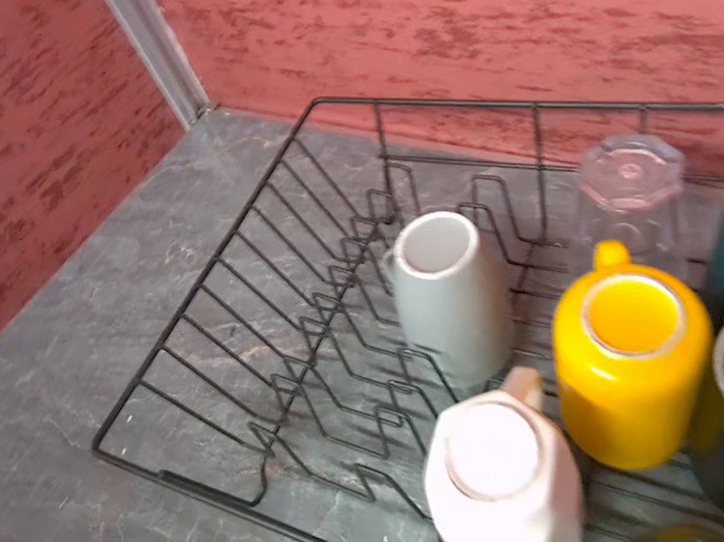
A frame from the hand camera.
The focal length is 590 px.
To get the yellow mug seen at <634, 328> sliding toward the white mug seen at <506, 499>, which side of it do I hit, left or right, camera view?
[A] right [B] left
[A] right
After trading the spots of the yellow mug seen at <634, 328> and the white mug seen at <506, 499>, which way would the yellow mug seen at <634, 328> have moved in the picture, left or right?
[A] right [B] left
[B] left
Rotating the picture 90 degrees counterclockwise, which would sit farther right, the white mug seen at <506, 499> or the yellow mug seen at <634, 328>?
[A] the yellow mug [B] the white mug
[B] the white mug
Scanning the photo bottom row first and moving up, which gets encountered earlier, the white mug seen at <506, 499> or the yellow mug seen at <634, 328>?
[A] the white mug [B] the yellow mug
[A] the white mug
